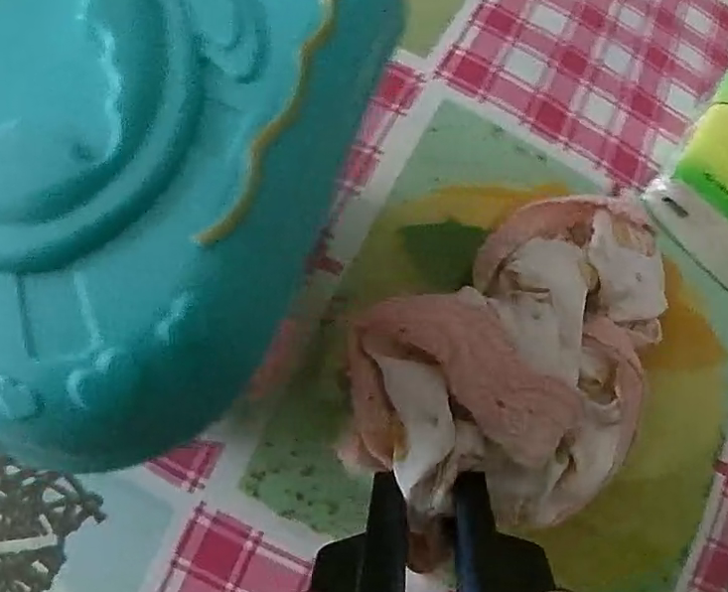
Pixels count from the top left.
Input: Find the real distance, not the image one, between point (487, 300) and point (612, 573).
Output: 0.078 metres.
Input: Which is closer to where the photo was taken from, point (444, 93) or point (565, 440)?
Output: Point (565, 440).
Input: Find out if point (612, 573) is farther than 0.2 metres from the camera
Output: No.
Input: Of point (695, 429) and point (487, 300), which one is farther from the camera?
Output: Point (695, 429).
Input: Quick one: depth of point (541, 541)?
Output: 0.131 metres.
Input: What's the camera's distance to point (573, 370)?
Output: 0.116 metres.
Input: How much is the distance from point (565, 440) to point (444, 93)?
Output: 0.100 metres.
